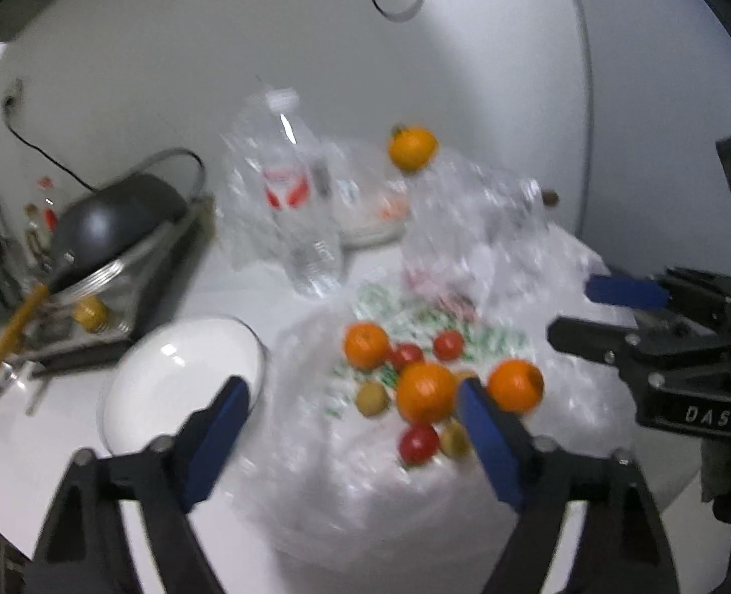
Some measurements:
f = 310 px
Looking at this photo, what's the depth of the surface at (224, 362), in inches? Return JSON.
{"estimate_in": 10.5}
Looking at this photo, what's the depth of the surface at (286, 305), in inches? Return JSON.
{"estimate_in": 13.7}
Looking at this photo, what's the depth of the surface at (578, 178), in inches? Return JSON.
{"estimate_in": 26.9}
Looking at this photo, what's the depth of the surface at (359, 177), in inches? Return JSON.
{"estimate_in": 16.0}
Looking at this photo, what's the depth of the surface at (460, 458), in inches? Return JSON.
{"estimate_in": 7.1}
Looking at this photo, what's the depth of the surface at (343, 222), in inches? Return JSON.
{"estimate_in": 15.8}
